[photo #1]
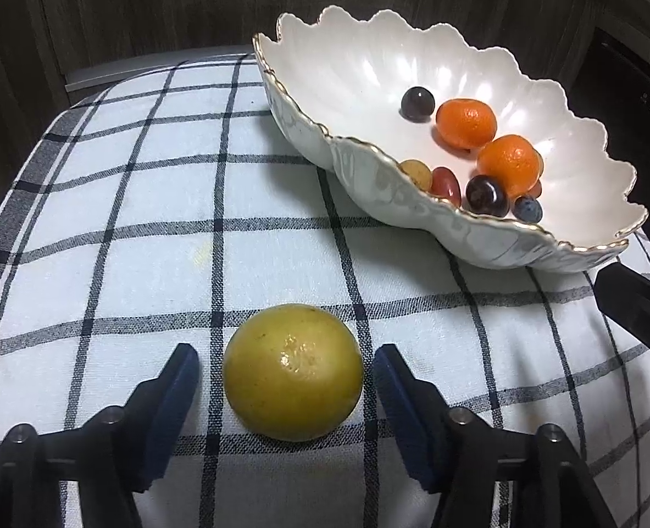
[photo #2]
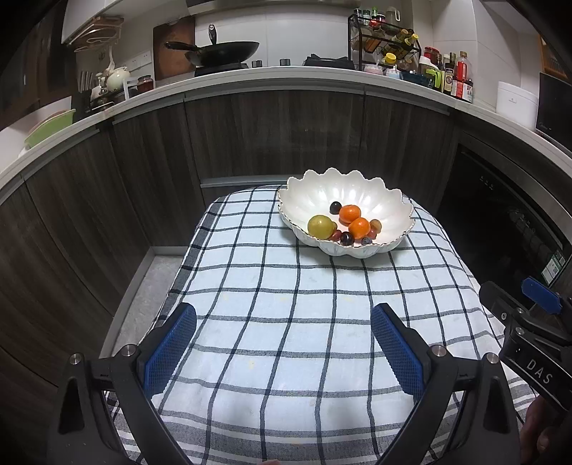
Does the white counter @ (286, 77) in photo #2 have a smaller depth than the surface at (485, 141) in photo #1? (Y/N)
N
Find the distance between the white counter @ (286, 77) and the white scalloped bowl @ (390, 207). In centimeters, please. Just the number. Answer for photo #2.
47.5
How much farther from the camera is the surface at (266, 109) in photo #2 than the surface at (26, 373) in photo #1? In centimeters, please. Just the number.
50.4
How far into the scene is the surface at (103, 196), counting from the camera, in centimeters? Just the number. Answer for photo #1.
16.3
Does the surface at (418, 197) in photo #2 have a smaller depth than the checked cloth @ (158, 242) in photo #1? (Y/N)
N
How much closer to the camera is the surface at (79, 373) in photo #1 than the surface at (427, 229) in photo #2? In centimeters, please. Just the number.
33.3
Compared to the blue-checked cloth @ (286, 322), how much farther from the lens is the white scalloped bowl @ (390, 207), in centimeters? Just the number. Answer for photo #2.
15.9
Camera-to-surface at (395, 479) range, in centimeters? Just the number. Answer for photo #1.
11.0
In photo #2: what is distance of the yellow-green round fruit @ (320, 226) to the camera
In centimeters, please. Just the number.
39.1
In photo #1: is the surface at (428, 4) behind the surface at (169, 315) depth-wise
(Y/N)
Y
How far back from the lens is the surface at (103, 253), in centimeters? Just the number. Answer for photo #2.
65.5
